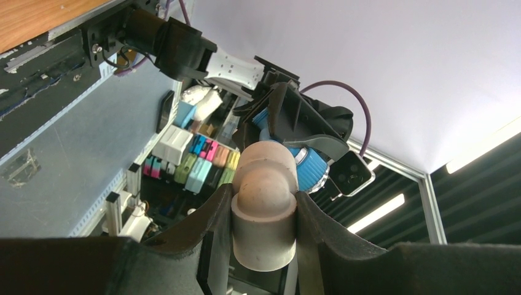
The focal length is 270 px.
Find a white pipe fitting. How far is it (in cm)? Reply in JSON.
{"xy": [265, 179], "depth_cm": 12.4}
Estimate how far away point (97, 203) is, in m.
0.663
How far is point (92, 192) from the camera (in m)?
0.609
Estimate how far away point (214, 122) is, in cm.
475.2
